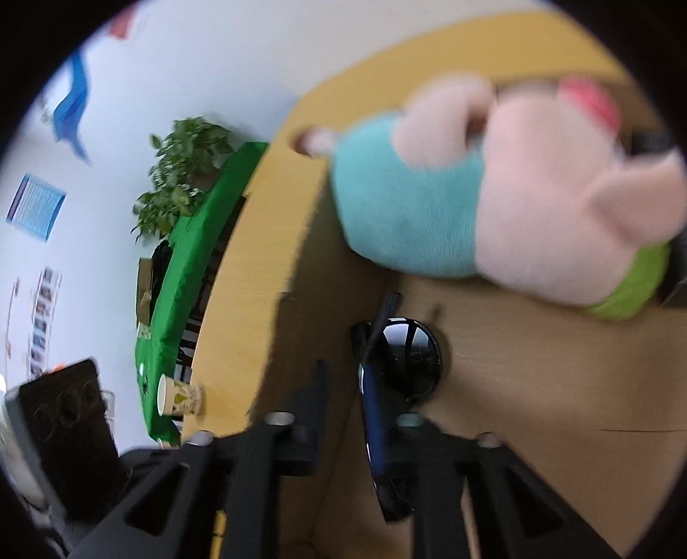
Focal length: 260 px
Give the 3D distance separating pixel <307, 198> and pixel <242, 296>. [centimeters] 17.3
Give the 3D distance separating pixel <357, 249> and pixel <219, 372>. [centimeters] 31.7
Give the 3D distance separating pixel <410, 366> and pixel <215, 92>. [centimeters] 99.8
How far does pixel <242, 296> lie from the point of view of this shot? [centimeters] 37.5
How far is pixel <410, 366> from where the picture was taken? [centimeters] 15.7
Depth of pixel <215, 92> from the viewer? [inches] 24.2
